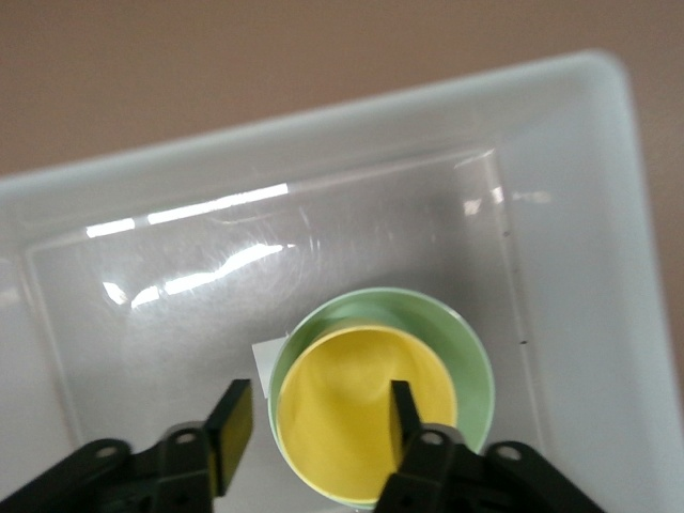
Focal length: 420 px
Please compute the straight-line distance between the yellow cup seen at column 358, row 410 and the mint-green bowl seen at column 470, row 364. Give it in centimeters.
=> 7.1
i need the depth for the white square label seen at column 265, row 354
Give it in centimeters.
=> 25.9
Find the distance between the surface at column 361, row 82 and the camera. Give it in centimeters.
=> 25.4
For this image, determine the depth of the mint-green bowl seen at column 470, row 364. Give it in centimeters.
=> 22.2
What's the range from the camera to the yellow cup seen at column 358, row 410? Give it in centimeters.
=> 24.2
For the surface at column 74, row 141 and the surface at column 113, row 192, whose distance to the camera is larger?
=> surface at column 74, row 141
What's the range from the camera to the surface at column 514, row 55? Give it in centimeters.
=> 25.9
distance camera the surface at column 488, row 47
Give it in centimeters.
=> 25.7
